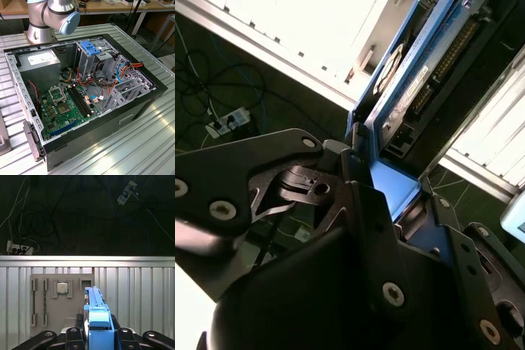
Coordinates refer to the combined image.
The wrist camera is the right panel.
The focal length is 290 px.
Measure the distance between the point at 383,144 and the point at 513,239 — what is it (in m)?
1.807

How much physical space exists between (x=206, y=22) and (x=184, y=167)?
0.445 metres

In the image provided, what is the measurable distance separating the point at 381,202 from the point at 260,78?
4.382ft

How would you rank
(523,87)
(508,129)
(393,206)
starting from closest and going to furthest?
(393,206) < (523,87) < (508,129)

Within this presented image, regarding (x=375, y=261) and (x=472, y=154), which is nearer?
(x=375, y=261)

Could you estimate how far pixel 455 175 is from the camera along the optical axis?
1477 mm

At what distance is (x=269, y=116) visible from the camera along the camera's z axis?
4.509 feet

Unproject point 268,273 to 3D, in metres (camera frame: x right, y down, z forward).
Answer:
(-0.018, 0.022, 0.064)

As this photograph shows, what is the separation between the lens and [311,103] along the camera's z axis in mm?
1324

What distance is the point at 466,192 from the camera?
60.10 inches

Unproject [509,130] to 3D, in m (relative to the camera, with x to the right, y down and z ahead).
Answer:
(0.263, -0.073, 0.465)

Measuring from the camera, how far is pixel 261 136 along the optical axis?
10.0cm

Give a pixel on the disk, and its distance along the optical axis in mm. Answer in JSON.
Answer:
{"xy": [406, 92], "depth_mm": 136}

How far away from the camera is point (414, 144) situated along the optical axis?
0.421 feet

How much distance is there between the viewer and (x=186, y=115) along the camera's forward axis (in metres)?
1.403

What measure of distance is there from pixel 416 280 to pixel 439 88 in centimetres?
7.7

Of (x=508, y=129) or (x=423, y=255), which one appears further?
(x=508, y=129)

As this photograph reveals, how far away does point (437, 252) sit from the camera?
0.327 ft
